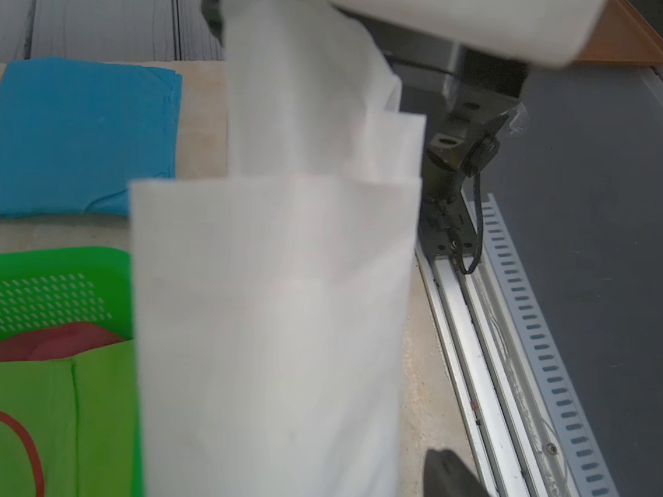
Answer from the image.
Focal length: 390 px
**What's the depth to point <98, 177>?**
0.442 m

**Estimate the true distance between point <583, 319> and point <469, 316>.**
0.135 m

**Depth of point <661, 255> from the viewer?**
0.522 m

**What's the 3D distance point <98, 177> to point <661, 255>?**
0.703 m

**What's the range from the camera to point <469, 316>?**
0.446 m

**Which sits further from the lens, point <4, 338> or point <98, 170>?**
Point <98, 170>

